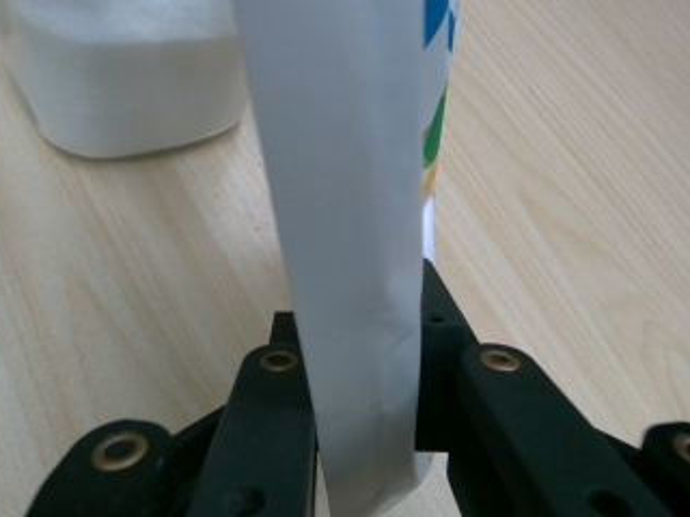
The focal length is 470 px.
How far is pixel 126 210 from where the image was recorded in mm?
144

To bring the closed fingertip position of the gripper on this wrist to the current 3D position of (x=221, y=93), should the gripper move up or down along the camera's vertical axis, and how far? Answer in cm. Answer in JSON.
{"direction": "up", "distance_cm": 5.9}

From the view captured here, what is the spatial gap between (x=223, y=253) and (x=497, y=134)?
0.145 meters

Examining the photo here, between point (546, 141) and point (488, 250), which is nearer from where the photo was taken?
point (488, 250)

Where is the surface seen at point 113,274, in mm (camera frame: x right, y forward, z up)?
(-69, 135, -5)

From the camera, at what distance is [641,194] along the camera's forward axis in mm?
246

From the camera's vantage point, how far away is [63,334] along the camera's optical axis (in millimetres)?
124

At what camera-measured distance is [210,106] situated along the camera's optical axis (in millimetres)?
149

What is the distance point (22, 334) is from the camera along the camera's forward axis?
0.120 meters

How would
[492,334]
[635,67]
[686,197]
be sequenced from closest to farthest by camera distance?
[492,334]
[686,197]
[635,67]

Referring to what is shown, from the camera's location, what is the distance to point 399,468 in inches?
3.03

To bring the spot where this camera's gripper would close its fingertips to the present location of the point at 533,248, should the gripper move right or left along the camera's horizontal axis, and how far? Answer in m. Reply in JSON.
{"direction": "right", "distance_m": 0.076}

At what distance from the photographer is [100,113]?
0.424 feet

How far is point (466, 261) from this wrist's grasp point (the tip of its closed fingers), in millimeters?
85

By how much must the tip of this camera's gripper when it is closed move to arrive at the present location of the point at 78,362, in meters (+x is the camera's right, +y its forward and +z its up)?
(-0.075, 0.010, -0.022)

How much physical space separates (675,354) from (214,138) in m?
0.211

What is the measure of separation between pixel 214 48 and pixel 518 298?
0.463 feet

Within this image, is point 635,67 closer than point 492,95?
No

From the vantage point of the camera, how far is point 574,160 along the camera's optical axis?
9.37 inches

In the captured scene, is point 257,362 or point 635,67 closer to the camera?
point 257,362

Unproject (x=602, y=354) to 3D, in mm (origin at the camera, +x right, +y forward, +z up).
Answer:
(103, 191, -38)

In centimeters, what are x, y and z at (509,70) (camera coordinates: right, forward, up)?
(8.7, 25.1, 10.0)

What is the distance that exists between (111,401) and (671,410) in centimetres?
20.7

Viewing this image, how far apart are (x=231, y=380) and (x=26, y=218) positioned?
0.252 feet

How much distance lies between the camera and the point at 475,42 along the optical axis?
25.1 cm

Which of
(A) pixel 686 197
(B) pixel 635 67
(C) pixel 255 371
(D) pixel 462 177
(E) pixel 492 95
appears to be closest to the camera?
(C) pixel 255 371

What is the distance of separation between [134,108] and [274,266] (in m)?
0.064
